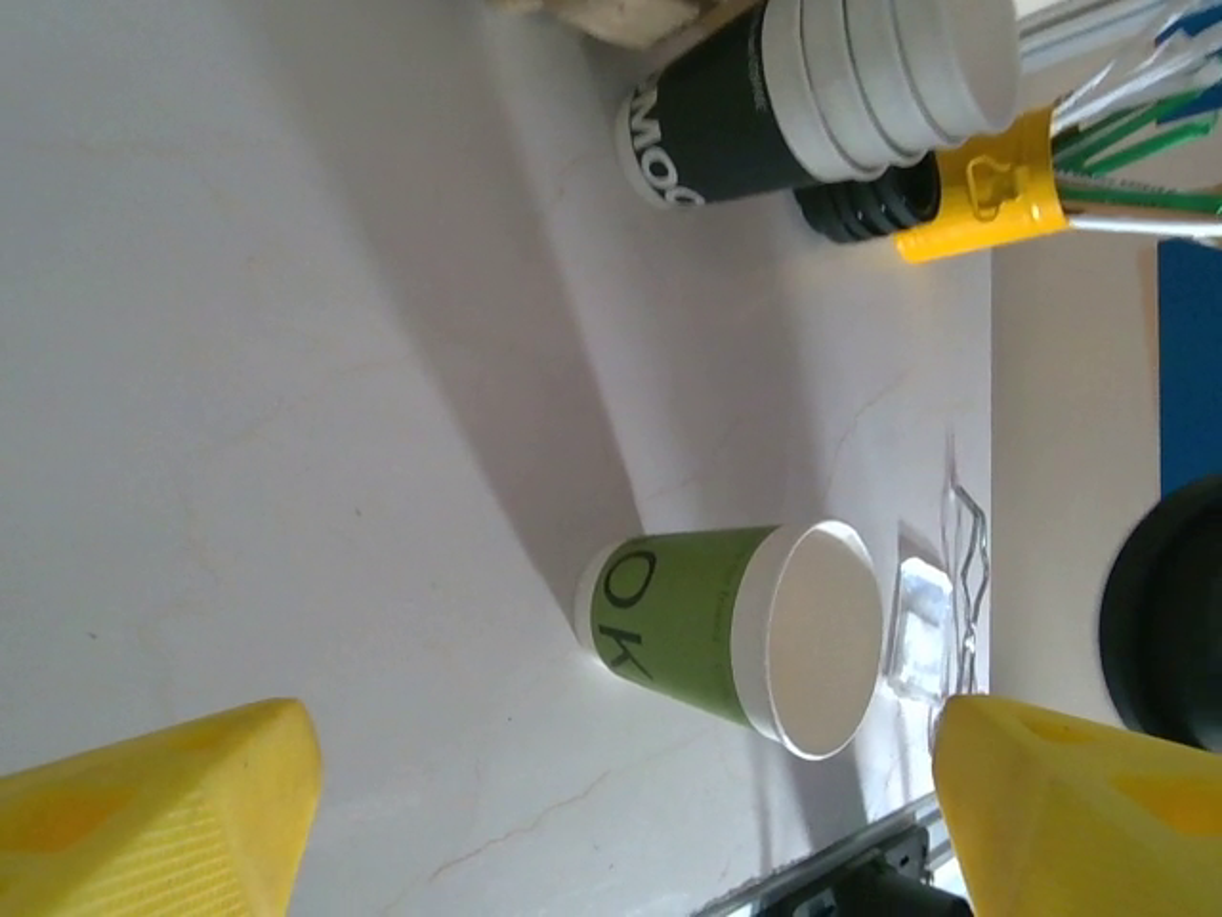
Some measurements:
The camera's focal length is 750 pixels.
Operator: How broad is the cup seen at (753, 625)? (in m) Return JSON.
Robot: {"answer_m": 0.074}
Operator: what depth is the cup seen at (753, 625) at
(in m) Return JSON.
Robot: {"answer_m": 0.255}
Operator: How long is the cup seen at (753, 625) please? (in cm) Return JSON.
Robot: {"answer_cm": 12.2}
